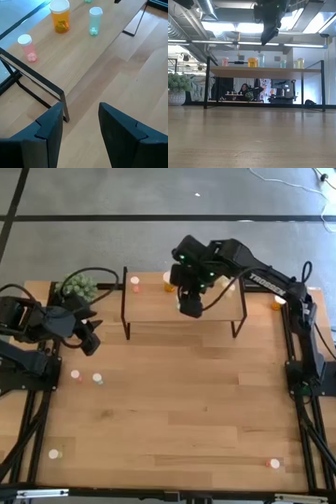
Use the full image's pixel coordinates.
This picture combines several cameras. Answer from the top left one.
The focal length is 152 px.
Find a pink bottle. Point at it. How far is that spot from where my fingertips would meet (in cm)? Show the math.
Where the fingertips would meet: pixel (79, 111), depth ~ 11.0 cm
Pink bottle: pixel (26, 46), depth ~ 29.6 cm
Forward = object depth - fingertip depth = 29.6 - 11.0 = 18.6 cm
Right of the fingertips ~ -8.7 cm
Down from the fingertips ~ -9.5 cm
Straight-line distance = sqrt(forward**2 + right**2 + down**2) = sqrt(18.6**2 + (-8.7)**2 + (-9.5)**2) = 22.6 cm
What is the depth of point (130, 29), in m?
0.569
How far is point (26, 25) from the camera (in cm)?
175.9
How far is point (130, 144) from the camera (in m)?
0.063
